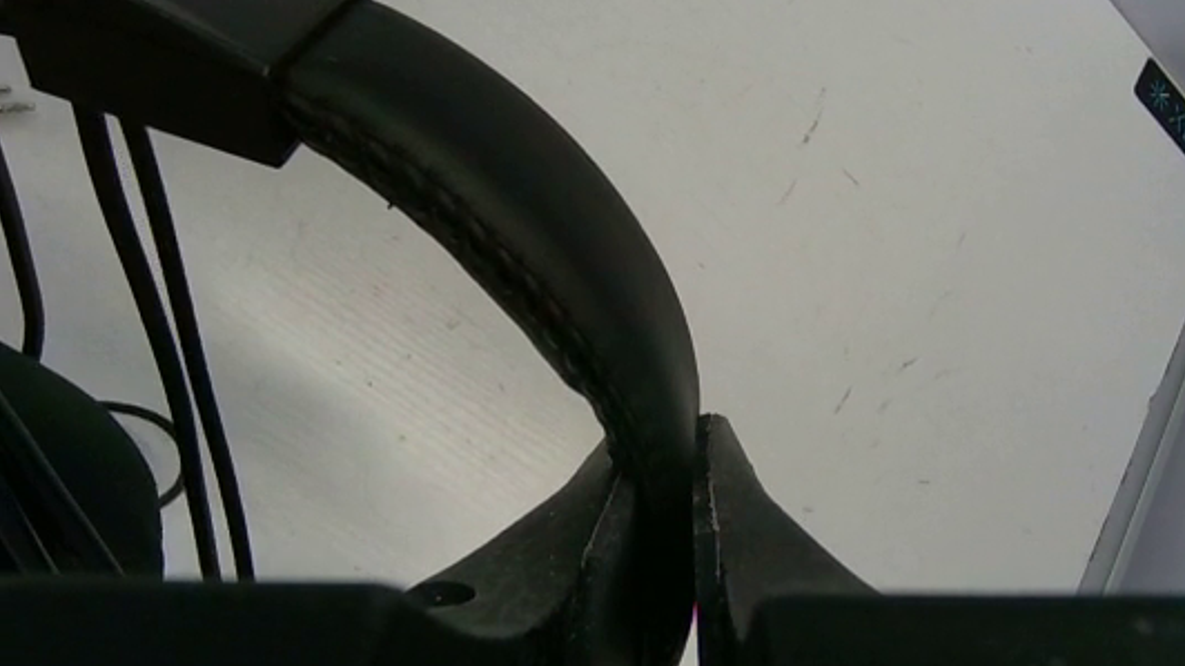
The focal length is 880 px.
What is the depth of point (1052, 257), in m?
0.501
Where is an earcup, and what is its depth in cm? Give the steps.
Position in the image: (90, 448)
Endpoints: (26, 357), (161, 553)
Apparent size = √((161 − 26)² + (553 − 357)²) = 238 px
Real size ≈ 4.7 cm
Distance from the camera = focal length × real size ÷ apparent size = 880 × 4.7 ÷ 238 = 17.4 cm
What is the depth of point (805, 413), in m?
0.416
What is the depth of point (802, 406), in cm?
41.5
